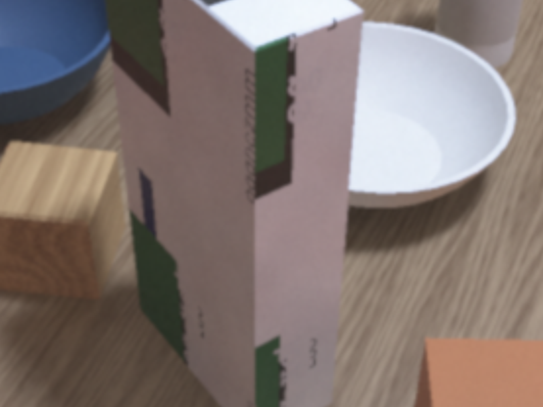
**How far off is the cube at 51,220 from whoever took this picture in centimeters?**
41cm

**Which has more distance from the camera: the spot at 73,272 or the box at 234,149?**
the spot at 73,272

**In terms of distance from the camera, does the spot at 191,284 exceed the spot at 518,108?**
nope

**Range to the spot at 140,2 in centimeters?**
32cm

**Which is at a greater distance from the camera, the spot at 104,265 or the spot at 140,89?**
the spot at 104,265

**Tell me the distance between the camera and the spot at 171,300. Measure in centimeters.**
40cm

